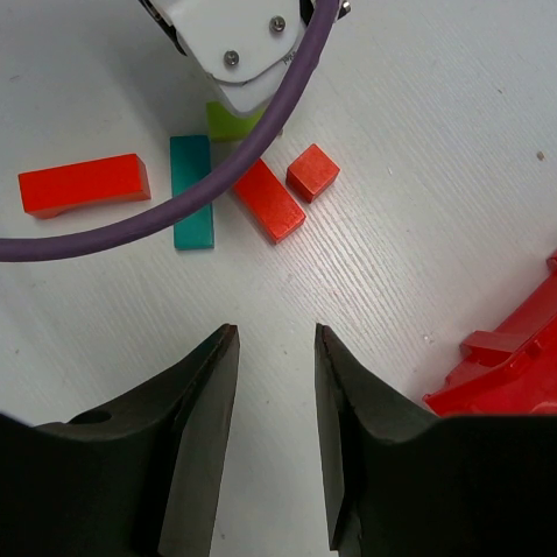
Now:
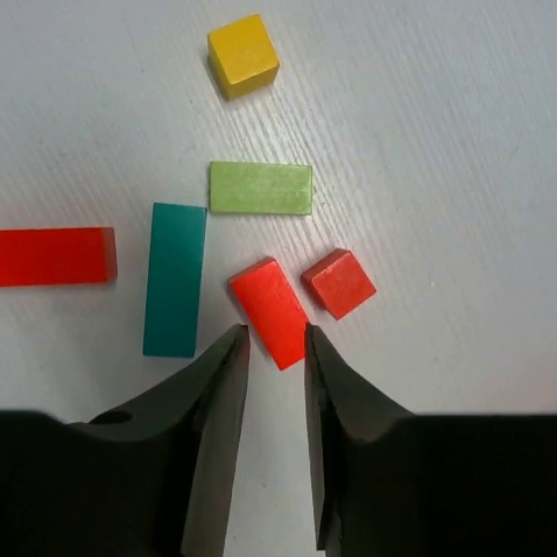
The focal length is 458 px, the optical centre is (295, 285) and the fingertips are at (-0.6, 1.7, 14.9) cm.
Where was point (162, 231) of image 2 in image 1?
[178, 156]
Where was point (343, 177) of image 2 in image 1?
[304, 104]
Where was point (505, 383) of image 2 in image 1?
[472, 245]
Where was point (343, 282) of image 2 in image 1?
[313, 166]
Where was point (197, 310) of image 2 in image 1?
[211, 211]
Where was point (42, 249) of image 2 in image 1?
[97, 174]
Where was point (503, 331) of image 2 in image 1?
[460, 202]
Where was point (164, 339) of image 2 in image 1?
[189, 232]
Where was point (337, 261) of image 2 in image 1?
[306, 152]
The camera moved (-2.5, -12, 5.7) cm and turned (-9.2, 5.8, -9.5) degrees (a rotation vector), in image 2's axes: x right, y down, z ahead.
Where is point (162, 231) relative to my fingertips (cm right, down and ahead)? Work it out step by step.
In image 1: (178, 156)
Lens distortion: small
With the camera's turn undone = (178, 156) rotated by (9.2, -5.8, 9.5) degrees = (150, 43)
Shift in y = 43 - 231 = -188 px
Pixels from centre = 43 - 285 = -242 px
Depth = (focal length * move down - pixels from centre * move ahead) / shift = (458 * (-12) - (-242) * 5.7) / (-188) = (-5496 - (-1379.4)) / (-188) = -4116.6 / (-188) = 21.9 cm
Right of the camera = (x - centre x) * depth / focal length = (162 - 295) * 21.9 / 458 = -6.4 cm
Down from the camera = (y - centre y) * depth / focal length = (231 - 285) * 21.9 / 458 = -2.6 cm
Offset = (right, down, depth) - fingertips = (-6.4, -2.6, 21.9) - (-0.6, 1.7, 14.9) = (-5.8, -4.3, 7.0) cm
Would the fingertips close on that exact spot? no
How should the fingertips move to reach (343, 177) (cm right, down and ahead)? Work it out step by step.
In image 1: (304, 104)
Lens distortion: small
With the camera's turn undone = (304, 104) rotated by (9.2, -5.8, 9.5) degrees = (295, 13)
Shift in y = 13 - 177 = -164 px
Pixels from centre = 13 - 285 = -272 px
Depth = (focal length * move down - pixels from centre * move ahead) / shift = (458 * (-12) - (-272) * 5.7) / (-164) = (-5496 - (-1550.4)) / (-164) = -3945.6 / (-164) = 24.1 cm
Right of the camera = (x - centre x) * depth / focal length = (343 - 295) * 24.1 / 458 = 2.5 cm
Down from the camera = (y - centre y) * depth / focal length = (177 - 285) * 24.1 / 458 = -5.7 cm
Offset = (right, down, depth) - fingertips = (2.5, -5.7, 24.1) - (-0.6, 1.7, 14.9) = (3.1, -7.4, 9.2) cm
Would the fingertips close on that exact spot? no
